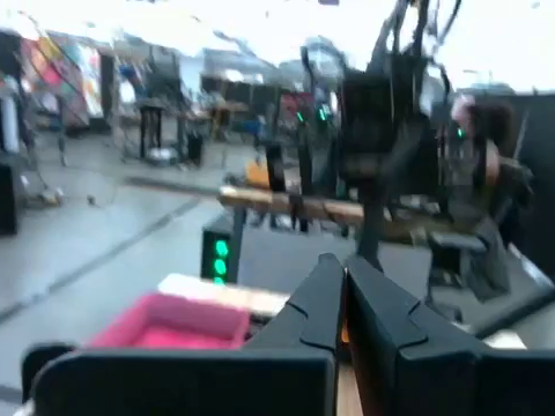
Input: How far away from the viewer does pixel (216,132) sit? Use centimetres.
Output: 568.6 cm.
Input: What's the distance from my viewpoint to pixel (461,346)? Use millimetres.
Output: 54 mm.
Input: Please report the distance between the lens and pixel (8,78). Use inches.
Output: 163.6 in.
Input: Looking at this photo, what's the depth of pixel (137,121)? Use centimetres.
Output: 584.5 cm.
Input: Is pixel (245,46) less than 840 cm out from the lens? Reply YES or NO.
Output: YES.
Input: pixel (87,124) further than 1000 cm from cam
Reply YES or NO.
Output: NO.
